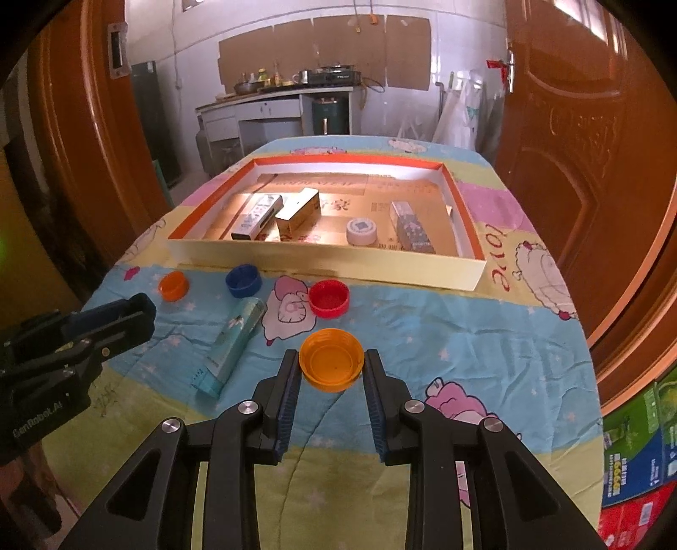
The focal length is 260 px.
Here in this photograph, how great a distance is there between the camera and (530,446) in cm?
10.7

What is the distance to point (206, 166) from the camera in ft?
6.568

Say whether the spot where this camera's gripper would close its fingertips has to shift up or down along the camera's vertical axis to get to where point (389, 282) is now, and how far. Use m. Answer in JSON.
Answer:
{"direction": "up", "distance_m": 0.042}

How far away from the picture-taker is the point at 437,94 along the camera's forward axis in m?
1.463

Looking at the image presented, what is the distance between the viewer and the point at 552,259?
226 millimetres

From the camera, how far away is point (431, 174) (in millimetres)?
338

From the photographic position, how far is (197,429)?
64mm

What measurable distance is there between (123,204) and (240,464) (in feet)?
1.250

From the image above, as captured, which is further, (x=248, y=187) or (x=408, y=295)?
(x=248, y=187)

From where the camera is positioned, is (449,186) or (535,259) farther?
(449,186)

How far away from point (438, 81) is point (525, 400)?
2.195 m

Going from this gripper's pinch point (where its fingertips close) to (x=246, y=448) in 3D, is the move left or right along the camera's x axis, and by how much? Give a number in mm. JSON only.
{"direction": "left", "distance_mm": 25}

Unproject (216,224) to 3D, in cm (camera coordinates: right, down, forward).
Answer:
(-14.5, -8.0, 29.2)

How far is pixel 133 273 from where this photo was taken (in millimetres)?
242

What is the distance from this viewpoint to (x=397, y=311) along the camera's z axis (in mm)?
190

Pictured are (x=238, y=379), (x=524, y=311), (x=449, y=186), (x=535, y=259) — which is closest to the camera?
(x=238, y=379)

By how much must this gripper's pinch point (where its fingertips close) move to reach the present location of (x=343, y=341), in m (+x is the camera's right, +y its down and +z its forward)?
(0.003, -0.012, -0.009)

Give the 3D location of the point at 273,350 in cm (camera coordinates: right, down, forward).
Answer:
(-4.1, 4.2, 17.2)

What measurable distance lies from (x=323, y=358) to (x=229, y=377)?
81 millimetres

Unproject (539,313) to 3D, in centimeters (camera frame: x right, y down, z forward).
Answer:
(18.2, 2.1, 17.7)

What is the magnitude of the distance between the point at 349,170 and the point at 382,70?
1861 millimetres

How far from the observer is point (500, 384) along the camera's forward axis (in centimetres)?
14.1

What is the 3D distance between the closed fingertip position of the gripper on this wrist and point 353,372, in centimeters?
1.9

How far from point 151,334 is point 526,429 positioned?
24.4 centimetres

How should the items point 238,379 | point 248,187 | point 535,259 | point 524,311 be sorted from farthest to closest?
point 248,187 → point 535,259 → point 524,311 → point 238,379

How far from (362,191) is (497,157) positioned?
3.019ft
